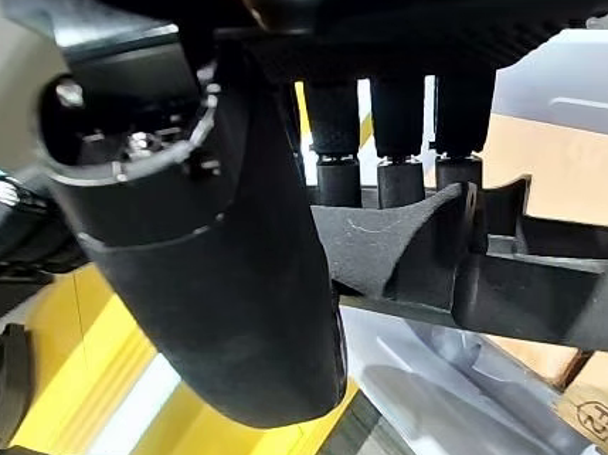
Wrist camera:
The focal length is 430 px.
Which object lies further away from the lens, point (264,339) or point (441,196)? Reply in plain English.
Point (441,196).
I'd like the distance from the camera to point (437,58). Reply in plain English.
Somewhere near 7.1 centimeters.
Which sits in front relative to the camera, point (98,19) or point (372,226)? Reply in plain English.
Point (98,19) is closer to the camera.
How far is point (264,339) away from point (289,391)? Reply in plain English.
Roughly 1.6 centimeters in a straight line.
